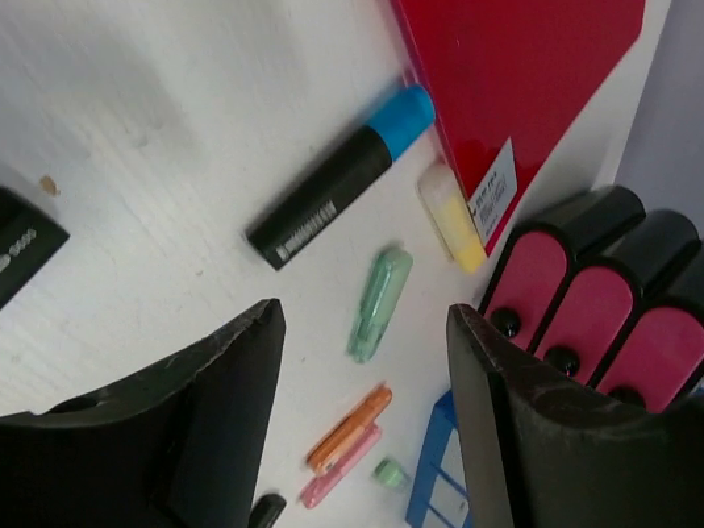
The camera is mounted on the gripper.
<question>Along the line the hand is pointing, how far ahead of the fingertips does the pale green marker located at <380, 304> lie? Roughly is fine. Reply in plain English.</question>
<answer>The pale green marker located at <380, 304>: 0.10 m.</answer>
